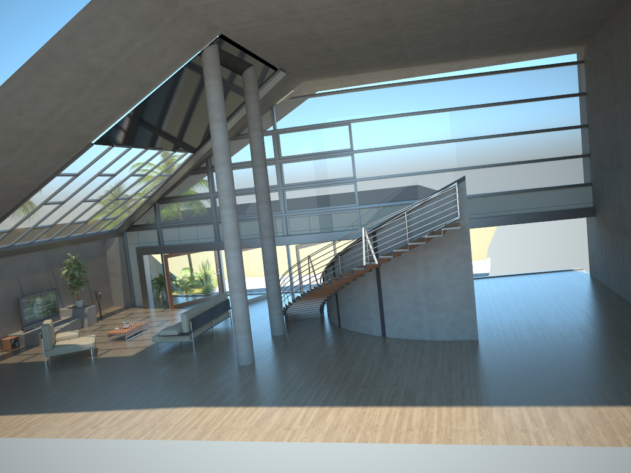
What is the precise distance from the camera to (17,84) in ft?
29.1

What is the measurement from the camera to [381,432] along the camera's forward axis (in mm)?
8104

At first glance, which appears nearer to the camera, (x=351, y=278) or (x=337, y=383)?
(x=337, y=383)

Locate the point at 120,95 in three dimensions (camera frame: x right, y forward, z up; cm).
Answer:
(-400, 1120, 290)

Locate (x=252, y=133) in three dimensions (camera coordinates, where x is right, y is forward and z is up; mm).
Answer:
(-1587, 13864, 2603)

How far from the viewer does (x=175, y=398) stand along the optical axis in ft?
34.2

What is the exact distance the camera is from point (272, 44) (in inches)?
499

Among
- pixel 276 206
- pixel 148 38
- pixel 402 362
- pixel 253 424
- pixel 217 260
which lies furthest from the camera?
pixel 217 260

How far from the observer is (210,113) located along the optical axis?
11632mm

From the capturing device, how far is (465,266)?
11970mm

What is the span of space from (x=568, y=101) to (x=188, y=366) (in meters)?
13.5

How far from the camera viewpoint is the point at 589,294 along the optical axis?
1517cm

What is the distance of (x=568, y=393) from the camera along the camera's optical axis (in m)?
8.79

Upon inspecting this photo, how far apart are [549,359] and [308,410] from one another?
15.7ft

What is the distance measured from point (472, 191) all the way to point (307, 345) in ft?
25.4

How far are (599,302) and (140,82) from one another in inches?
489

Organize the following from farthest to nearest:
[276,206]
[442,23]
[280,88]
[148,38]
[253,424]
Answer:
[276,206] > [280,88] > [442,23] > [148,38] > [253,424]

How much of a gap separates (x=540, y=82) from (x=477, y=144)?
8.64 feet

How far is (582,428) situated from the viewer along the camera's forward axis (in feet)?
24.9

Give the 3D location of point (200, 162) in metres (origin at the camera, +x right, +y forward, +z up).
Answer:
(-3.93, 18.71, 2.52)

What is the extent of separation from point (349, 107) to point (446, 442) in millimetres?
11990

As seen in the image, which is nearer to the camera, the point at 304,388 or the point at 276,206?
the point at 304,388

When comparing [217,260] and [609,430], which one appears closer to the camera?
[609,430]
